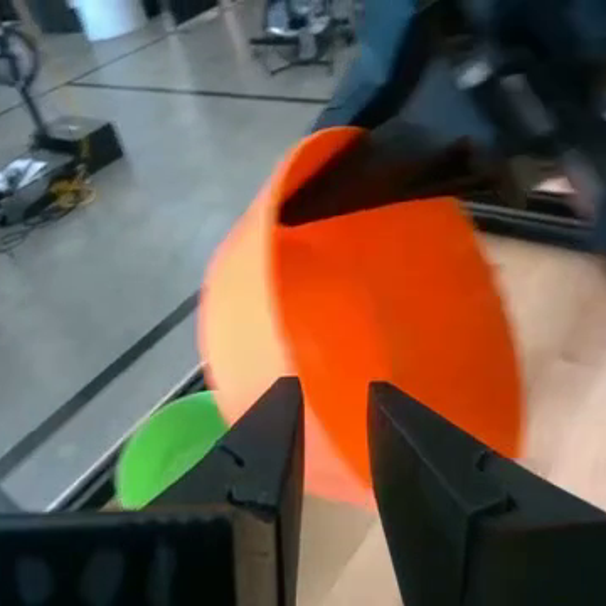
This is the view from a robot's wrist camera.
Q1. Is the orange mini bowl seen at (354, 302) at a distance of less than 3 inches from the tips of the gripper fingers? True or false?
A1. False

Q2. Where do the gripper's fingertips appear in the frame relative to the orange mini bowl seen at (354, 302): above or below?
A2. In the frame, the gripper's fingertips are below the orange mini bowl seen at (354, 302).

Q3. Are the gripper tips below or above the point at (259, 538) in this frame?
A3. The gripper tips appear above the point at (259, 538) in the frame.

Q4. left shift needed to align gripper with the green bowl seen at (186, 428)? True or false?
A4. True

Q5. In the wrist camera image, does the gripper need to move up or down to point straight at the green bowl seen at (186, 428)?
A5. Should be down.

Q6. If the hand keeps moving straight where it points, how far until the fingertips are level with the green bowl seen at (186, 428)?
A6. It's 11.0 inches.

